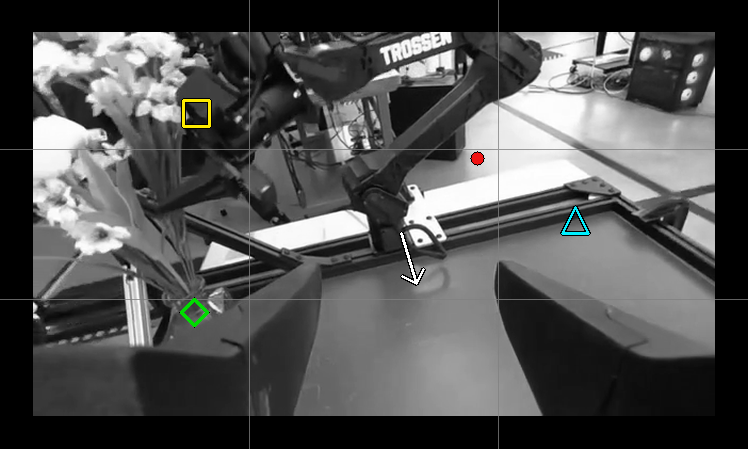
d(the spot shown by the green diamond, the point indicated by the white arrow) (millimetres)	289
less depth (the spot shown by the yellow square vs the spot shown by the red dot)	spot shown by the yellow square
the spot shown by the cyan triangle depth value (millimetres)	546
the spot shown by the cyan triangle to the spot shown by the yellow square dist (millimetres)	546
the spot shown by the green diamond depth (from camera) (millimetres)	394
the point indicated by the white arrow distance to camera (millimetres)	501
